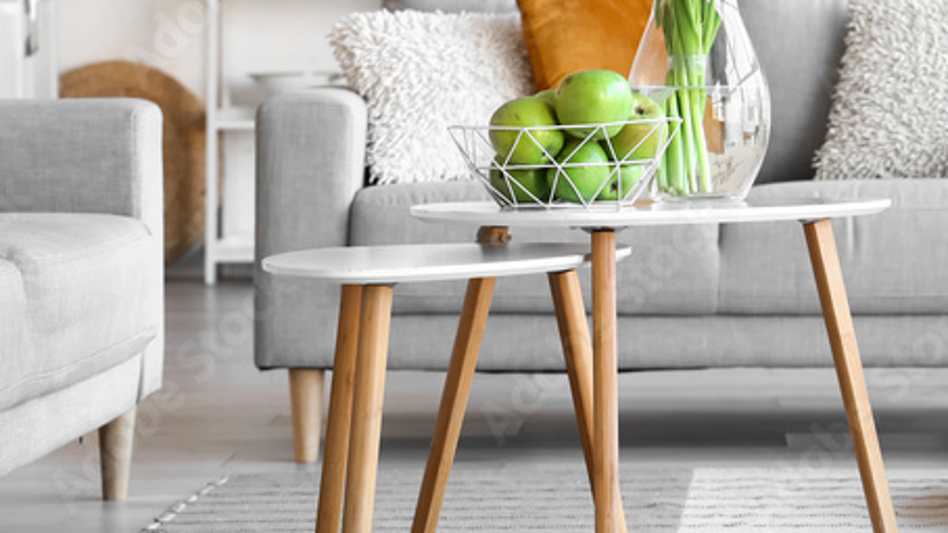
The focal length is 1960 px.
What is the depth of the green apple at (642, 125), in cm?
213.7
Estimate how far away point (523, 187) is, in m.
2.113
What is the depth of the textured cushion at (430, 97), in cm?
337.1
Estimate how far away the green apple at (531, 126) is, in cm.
211.1
